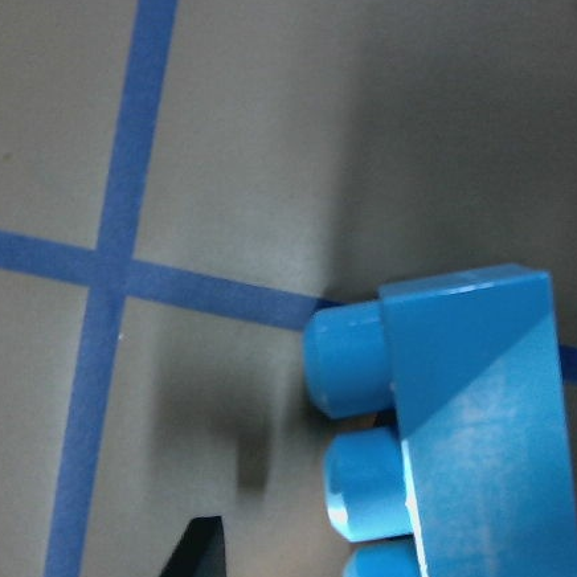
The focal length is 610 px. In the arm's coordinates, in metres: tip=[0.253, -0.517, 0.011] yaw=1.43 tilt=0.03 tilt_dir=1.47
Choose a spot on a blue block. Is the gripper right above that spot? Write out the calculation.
Blue block: at (458, 350)
Where the gripper would land: (413, 522)
Gap right in the picture: about 0.008 m
Gap up in the picture: about 0.050 m
Picture right, in the arm's axes = (cos(yaw), sin(yaw)) = (cos(1.43), sin(1.43)) = (0.140, 0.990)
Picture up, in the arm's axes = (-sin(yaw), cos(yaw)) = (-0.990, 0.140)
Move = gap right * picture right + gap up * picture up = 0.008 * (0.140, 0.990) + 0.050 * (-0.990, 0.140) = (-0.048, 0.015) m
New position = tip + move = (0.253, -0.517) + (-0.048, 0.015) = (0.205, -0.502) m
Length of the move = sqrt((-0.048)^2 + 0.015^2) = 0.050 m
Lined up (within 0.02 m)? 0.050 >= 0.02, so no
